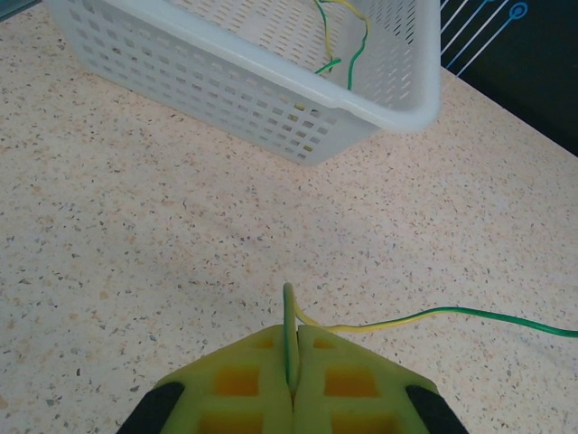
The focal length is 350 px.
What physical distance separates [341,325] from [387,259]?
0.071m

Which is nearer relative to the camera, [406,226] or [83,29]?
[83,29]

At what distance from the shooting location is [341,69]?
0.347 m

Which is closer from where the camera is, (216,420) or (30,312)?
(216,420)

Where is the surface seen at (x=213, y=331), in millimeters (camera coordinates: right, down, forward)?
(-44, 68, 206)

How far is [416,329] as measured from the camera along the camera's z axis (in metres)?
0.257

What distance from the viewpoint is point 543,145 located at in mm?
455

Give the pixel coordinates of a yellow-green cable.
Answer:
(434,311)

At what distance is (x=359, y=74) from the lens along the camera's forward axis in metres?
0.310

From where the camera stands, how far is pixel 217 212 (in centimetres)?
24.3

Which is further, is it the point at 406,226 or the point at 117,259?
the point at 406,226

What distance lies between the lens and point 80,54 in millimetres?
232

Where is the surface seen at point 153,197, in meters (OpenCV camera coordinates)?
(-0.089, -0.012, 0.231)

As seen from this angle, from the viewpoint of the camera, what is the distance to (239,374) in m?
0.073

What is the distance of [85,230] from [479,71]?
19.51 inches

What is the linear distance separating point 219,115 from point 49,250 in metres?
0.133

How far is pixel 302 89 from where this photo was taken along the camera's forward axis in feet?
0.569

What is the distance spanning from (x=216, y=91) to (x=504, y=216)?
1.011 feet
